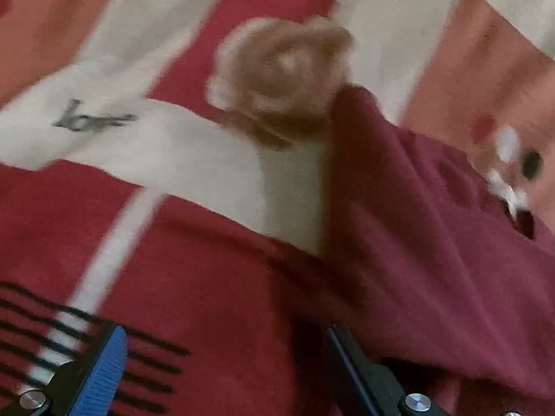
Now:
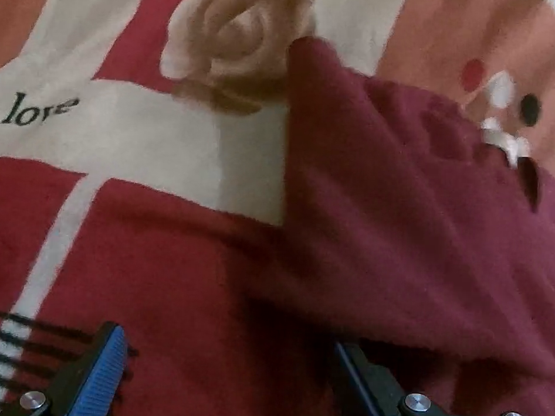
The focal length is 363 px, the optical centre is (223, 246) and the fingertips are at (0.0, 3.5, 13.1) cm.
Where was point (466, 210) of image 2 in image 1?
[469, 252]
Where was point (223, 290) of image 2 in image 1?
[266, 306]
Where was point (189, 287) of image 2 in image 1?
[235, 301]
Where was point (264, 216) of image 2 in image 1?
[302, 244]
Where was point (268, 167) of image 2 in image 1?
[305, 200]
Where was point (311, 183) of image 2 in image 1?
[352, 215]
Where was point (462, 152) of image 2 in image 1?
[470, 200]
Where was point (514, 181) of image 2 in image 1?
[512, 230]
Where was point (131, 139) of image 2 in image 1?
[181, 159]
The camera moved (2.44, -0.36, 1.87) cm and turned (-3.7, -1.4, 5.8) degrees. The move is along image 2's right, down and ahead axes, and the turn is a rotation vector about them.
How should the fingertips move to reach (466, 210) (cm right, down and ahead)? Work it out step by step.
Same point in image 1: (469, 252)
Lens distortion: too large to triangulate
Depth ≈ 15.0 cm
Right of the camera ≈ 12.0 cm
Down from the camera ≈ -1.8 cm
Offset = (right, down, depth) - fingertips = (12.0, -1.8, 15.0) - (0.0, 3.5, 13.1) = (12.0, -5.3, 1.9) cm
Is that point where the fingertips would close? no
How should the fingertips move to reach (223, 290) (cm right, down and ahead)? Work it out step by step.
Same point in image 1: (266, 306)
Lens distortion: small
Without the rotation = (266, 306) rotated by (3.7, 1.4, -5.8) degrees = (279, 277)
Shift in x = 279 - 223 = 56 px
Pixels from centre = 279 - 223 = 56 px
Depth = (focal length × move right - pixels from centre × move ahead) / shift = (363 × 2.44 - 56 × 1.87) / 56 = (885.72 - 104.72) / 56 = 781 / 56 = 13.9 cm
Right of the camera = (x - centre x) × depth / focal length = (223 - 223) × 13.9 / 363 = 0.0 cm
Down from the camera = (y - centre y) × depth / focal length = (290 - 246) × 13.9 / 363 = 1.7 cm
Offset = (right, down, depth) - fingertips = (0.0, 1.7, 13.9) - (0.0, 3.5, 13.1) = (0.0, -1.8, 0.8) cm
Is that point where the fingertips would close? maybe
